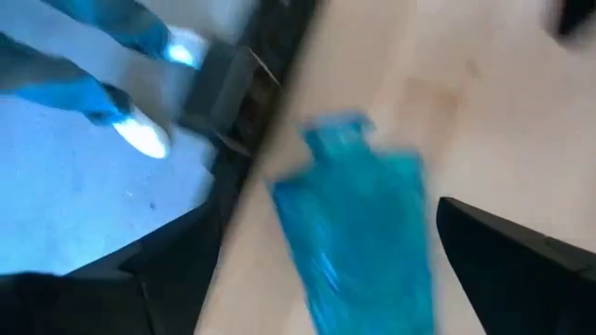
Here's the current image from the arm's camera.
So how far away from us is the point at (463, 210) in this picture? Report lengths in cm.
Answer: 9
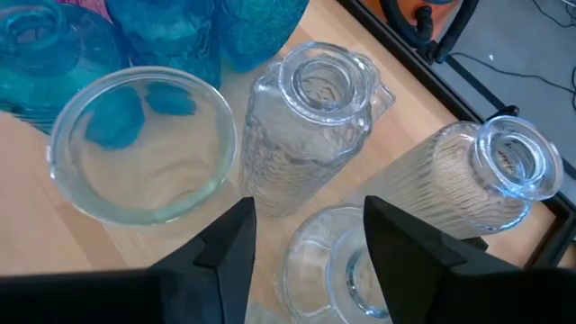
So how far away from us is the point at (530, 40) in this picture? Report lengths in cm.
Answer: 202
